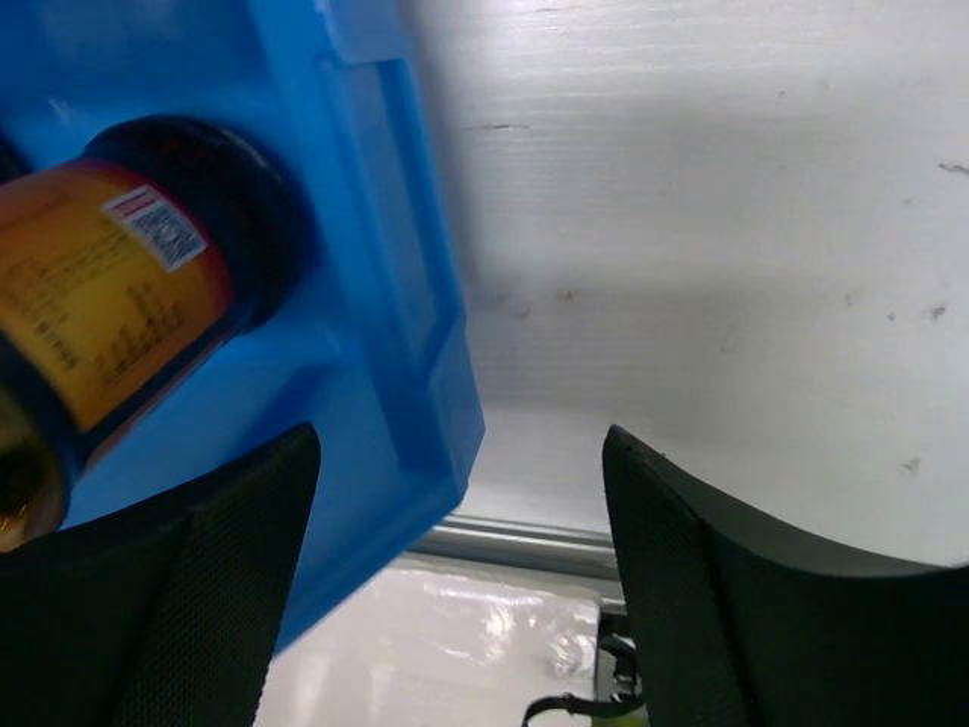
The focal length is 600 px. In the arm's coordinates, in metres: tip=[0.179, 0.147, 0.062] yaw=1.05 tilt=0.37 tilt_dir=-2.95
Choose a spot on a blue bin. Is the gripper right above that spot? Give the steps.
Blue bin: at (170, 52)
Going straight down, the gripper lands at: (466, 423)
Error right in the picture ≈ -0.096 m
Error up in the picture ≈ 0.079 m
Picture right, in the arm's axes = (cos(yaw), sin(yaw)) = (cos(1.05), sin(1.05)) = (0.498, 0.867)
Picture up, in the arm's axes = (-sin(yaw), cos(yaw)) = (-0.867, 0.498)
Move = error right * picture right + error up * picture up = -0.096 * (0.498, 0.867) + 0.079 * (-0.867, 0.498) = (-0.116, -0.044) m
Goal = tip + move = (0.179, 0.147) + (-0.116, -0.044) = (0.063, 0.103) m
Distance to move = sqrt((-0.116)^2 + (-0.044)^2) = 0.124 m
Lined up (within 0.02 m)? 0.124 >= 0.02, so no
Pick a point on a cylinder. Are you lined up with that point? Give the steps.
Cylinder: at (149, 249)
Going straight down, the gripper lands at: (466, 423)
Error right in the picture ≈ -0.066 m
Error up in the picture ≈ 0.047 m
Picture right, in the arm's axes = (cos(yaw), sin(yaw)) = (cos(1.05), sin(1.05)) = (0.498, 0.867)
Picture up, in the arm's axes = (-sin(yaw), cos(yaw)) = (-0.867, 0.498)
Move = error right * picture right + error up * picture up = -0.066 * (0.498, 0.867) + 0.047 * (-0.867, 0.498) = (-0.074, -0.034) m
Goal = tip + move = (0.179, 0.147) + (-0.074, -0.034) = (0.105, 0.113) m
Distance to move = sqrt((-0.074)^2 + (-0.034)^2) = 0.081 m
Lined up (within 0.02 m)? 0.081 >= 0.02, so no
